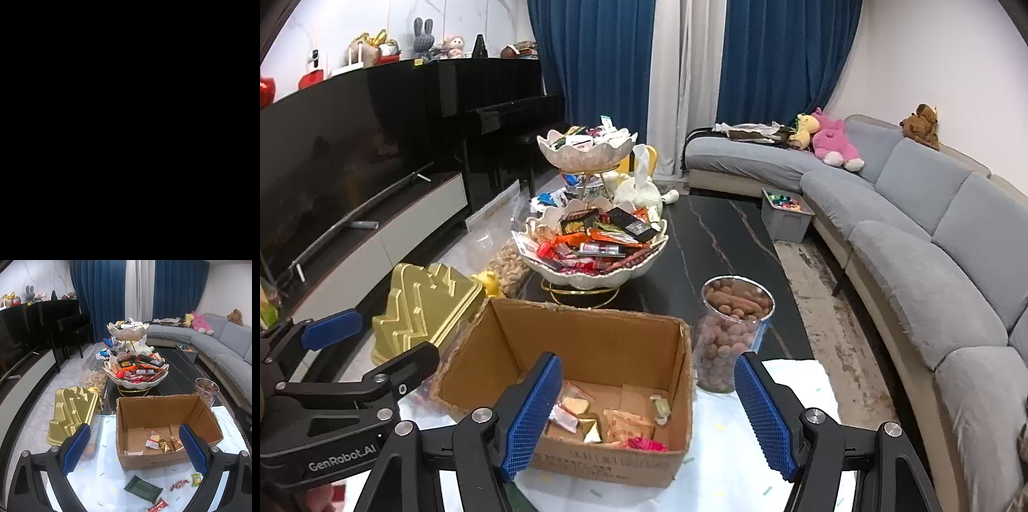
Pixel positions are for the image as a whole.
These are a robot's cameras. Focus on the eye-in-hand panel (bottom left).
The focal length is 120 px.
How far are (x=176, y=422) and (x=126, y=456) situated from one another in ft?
0.83

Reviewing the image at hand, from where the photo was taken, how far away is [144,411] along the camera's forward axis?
323mm

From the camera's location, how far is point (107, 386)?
583 mm

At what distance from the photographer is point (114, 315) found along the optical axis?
2.14 meters

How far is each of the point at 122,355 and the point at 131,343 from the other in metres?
0.24

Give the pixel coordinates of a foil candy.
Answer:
[179, 485]

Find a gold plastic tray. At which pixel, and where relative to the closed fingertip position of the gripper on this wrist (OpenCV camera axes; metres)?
[71,412], offset (-0.146, 0.025, 0.145)

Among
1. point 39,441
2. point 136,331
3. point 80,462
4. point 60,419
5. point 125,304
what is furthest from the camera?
point 125,304

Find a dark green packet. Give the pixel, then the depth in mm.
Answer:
(143, 489), 220 mm

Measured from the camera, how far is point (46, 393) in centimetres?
121.5

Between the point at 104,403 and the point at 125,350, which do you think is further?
the point at 125,350

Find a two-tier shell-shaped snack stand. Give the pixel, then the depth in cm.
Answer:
[136, 386], 43.3 cm

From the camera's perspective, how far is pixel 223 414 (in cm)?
38.2

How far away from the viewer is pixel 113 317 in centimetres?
216.5

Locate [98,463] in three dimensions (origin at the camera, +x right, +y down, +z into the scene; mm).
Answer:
(-87, 228, 293)

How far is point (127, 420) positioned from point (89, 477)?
8.38 inches

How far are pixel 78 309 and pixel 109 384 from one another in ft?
8.20

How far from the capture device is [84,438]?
96mm

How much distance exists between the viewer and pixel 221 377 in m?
0.97

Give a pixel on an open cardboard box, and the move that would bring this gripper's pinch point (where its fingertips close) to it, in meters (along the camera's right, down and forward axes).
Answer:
(155, 411), offset (0.074, 0.031, 0.195)

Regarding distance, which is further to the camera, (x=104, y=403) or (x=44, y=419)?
(x=44, y=419)

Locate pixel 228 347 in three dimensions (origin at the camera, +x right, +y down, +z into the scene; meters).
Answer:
(1.561, -0.627, 1.253)

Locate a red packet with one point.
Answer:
(158, 505)
